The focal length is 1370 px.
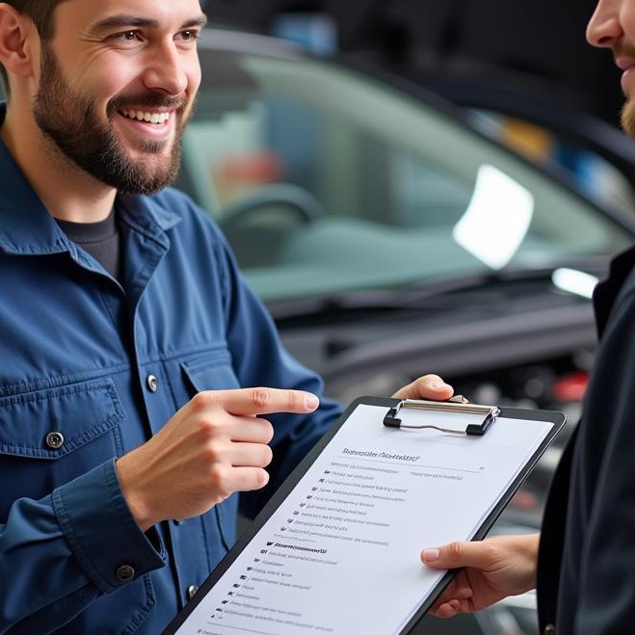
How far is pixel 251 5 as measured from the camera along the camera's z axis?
379 cm

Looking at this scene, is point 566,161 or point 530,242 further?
point 566,161

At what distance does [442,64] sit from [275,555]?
115 inches

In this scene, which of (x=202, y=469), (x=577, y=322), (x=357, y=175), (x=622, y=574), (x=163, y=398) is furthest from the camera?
(x=357, y=175)

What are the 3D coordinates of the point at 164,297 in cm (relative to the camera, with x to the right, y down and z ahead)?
(-20, -3, 180)

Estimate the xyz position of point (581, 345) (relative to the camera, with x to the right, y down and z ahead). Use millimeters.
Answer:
(547, 58, 2847)

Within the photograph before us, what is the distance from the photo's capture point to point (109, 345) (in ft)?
5.51

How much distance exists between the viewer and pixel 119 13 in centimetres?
165

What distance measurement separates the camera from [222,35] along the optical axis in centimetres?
319

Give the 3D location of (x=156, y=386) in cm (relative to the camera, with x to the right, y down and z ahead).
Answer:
(-20, 9, 172)

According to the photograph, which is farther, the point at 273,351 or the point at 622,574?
the point at 273,351

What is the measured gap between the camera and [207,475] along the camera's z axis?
4.72 ft

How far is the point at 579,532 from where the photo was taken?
46.8 inches

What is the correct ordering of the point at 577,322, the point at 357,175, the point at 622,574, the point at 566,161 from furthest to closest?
1. the point at 566,161
2. the point at 357,175
3. the point at 577,322
4. the point at 622,574

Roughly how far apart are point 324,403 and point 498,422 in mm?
422

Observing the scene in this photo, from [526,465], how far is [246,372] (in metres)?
0.57

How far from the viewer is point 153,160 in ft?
5.60

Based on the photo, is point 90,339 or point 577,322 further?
point 577,322

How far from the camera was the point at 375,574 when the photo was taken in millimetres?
1439

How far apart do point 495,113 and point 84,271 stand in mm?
2437

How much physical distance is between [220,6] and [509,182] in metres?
0.95

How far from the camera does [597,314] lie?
1281 millimetres

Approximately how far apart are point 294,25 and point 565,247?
84.4 inches
